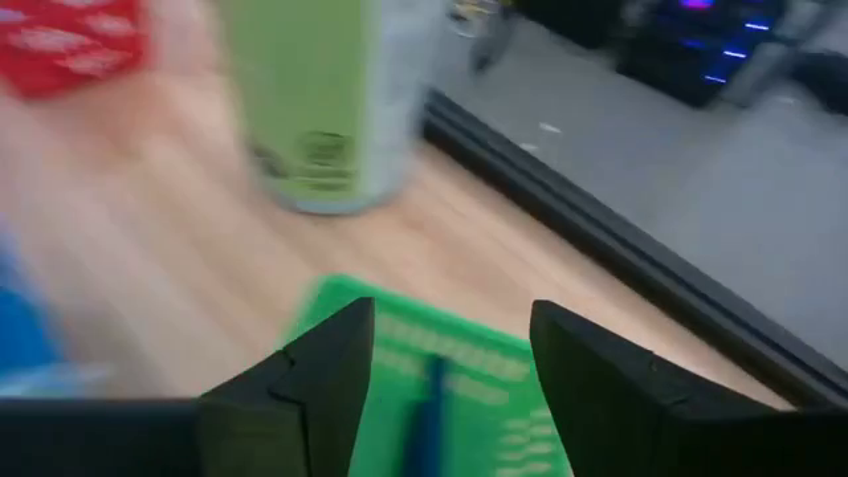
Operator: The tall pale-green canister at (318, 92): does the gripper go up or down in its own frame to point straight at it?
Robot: For pointing at the tall pale-green canister at (318, 92), the required vertical shift in the gripper's own frame is up.
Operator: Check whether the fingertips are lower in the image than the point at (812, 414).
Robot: No.
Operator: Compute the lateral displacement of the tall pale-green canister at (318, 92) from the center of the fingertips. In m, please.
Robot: For the tall pale-green canister at (318, 92): 0.057 metres to the left.
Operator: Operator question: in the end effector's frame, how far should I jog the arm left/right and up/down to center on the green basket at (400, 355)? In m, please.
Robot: The in-plane displacement from the gripper axis to the green basket at (400, 355) amounts to 0.020 metres to the left and 0.066 metres down.
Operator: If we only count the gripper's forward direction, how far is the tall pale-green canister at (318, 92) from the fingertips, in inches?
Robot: 4.4 inches in the pointing direction.
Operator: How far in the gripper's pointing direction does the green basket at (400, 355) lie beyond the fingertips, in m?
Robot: The green basket at (400, 355) is 0.075 metres ahead.
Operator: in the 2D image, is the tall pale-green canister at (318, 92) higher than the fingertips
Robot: Yes.
